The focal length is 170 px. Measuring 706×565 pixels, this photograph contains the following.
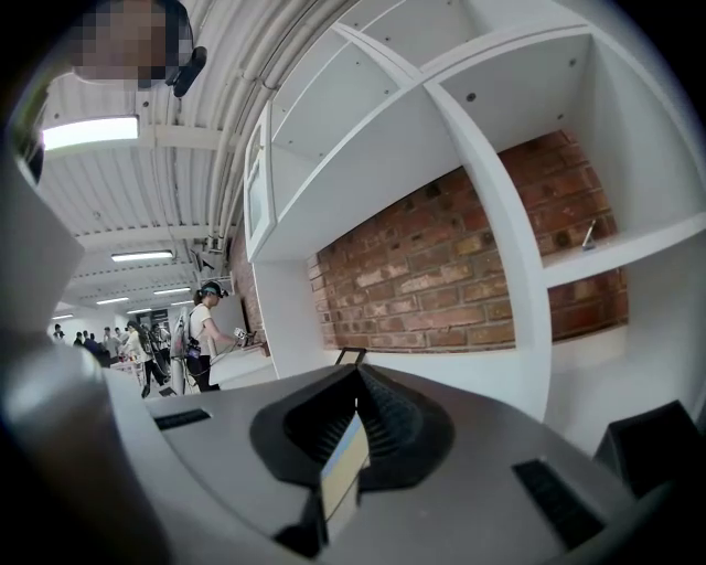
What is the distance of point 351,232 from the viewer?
623mm

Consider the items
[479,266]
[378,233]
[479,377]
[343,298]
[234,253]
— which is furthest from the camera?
[234,253]

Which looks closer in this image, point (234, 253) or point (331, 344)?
point (331, 344)

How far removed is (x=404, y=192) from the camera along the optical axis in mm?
381

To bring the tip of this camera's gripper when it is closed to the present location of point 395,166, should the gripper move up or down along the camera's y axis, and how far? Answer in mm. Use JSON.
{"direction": "up", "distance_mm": 280}

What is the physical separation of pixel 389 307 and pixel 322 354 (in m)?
0.381

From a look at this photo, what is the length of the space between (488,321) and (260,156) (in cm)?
82.6

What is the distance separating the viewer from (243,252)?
198.8 cm

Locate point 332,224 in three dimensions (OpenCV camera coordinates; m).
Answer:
(-0.068, -0.174, 0.473)

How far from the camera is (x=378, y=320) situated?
579 mm

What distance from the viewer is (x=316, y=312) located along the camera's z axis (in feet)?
2.373

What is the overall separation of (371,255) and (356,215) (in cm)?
15.9

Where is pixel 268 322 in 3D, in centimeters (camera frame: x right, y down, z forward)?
(-32.4, 14.7, 57.2)

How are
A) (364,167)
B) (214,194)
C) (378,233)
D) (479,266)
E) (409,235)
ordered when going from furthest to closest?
(214,194) > (378,233) > (409,235) > (479,266) > (364,167)

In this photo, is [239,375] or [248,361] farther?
[248,361]

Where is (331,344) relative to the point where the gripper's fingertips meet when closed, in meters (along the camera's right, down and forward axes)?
(-0.113, 0.252, 0.688)

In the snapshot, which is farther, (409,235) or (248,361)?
(248,361)

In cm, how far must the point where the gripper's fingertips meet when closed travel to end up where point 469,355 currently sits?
35.8

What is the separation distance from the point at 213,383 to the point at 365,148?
1.301 metres

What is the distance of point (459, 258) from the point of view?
381mm

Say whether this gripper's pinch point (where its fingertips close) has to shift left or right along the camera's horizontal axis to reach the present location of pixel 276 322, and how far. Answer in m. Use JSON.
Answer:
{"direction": "left", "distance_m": 0.295}

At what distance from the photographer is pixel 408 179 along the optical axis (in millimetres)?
329

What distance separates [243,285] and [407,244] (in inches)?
96.02

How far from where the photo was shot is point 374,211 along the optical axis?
1.477 ft

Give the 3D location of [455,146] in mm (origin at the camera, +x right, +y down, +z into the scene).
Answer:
(182, -251, 227)

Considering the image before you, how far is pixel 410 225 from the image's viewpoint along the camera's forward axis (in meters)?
0.460

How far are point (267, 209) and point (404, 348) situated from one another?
578 millimetres
